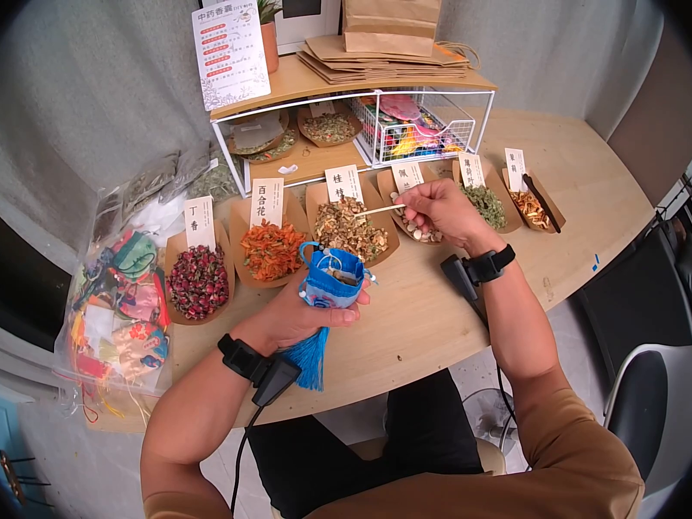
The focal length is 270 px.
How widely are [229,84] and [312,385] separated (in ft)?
1.419

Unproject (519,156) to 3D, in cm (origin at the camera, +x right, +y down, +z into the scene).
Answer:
(39.3, -23.2, 47.2)

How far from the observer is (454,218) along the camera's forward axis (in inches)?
12.22

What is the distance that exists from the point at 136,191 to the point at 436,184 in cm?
55.5

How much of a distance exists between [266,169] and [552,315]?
1.445 m

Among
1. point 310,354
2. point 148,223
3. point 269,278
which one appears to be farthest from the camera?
point 148,223

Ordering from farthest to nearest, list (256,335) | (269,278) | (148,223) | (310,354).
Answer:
(148,223) → (269,278) → (310,354) → (256,335)

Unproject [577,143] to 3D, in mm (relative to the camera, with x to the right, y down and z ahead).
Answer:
(868, -432, 632)

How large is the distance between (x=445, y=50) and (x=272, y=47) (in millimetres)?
320

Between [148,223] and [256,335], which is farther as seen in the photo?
[148,223]

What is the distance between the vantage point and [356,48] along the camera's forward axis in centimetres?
33.4

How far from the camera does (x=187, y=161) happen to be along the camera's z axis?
43.2cm

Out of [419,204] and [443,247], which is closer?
[419,204]

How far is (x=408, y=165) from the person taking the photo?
17.98 inches

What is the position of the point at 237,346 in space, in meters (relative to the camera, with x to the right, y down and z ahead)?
(-0.124, 0.100, 0.275)

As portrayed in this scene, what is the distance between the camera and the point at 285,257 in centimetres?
37.7

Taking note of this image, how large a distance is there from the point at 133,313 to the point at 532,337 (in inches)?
23.02

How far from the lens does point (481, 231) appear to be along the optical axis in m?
0.300

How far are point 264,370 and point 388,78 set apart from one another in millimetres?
444

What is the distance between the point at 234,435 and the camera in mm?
743

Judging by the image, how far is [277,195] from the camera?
425mm

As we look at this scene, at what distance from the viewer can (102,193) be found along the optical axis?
45.0 centimetres

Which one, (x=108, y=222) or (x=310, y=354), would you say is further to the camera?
(x=108, y=222)
